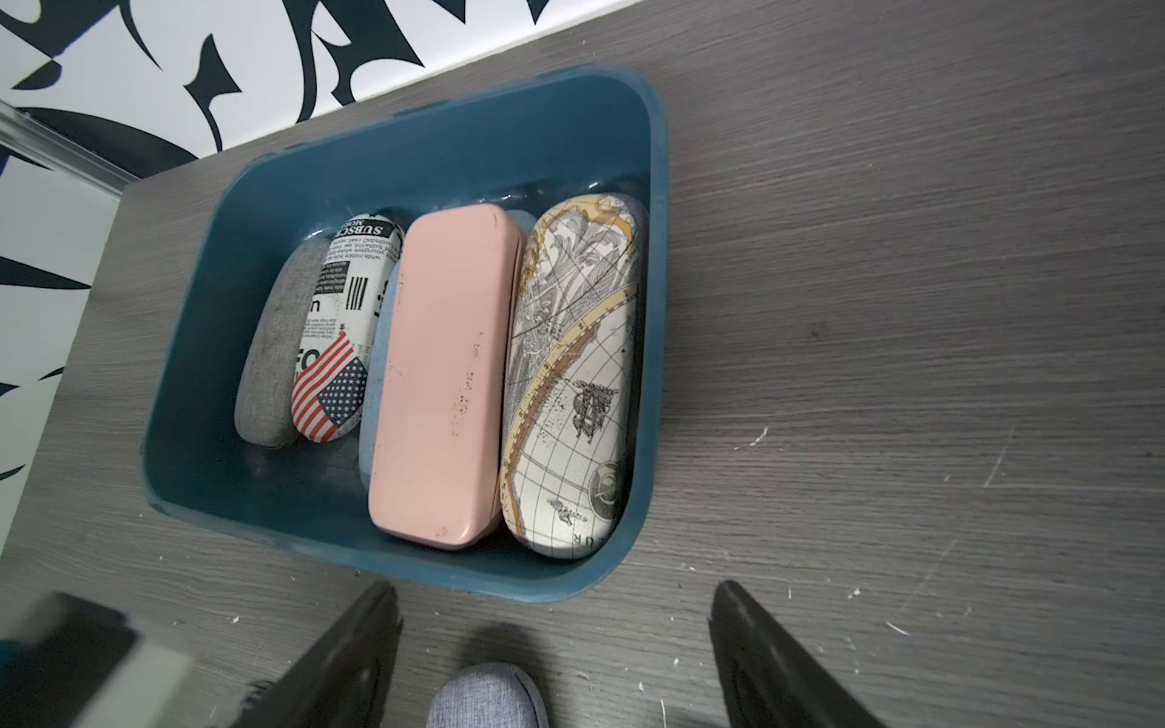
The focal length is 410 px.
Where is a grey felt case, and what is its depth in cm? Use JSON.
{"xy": [270, 352], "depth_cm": 30.4}
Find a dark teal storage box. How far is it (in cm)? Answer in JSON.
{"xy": [441, 145], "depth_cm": 27.1}
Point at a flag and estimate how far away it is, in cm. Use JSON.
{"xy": [332, 390], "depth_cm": 27.4}
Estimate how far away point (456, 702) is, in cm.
20.4
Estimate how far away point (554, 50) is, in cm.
34.3
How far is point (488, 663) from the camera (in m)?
0.22
